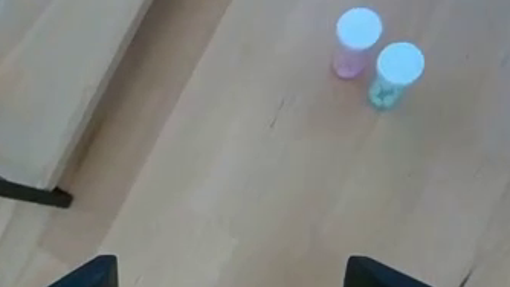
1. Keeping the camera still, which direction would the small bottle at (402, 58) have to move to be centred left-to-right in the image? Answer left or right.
Left
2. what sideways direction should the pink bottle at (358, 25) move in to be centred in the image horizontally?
Left
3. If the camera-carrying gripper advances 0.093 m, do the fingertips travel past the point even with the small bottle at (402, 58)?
No
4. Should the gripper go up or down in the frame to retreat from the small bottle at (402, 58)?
Down
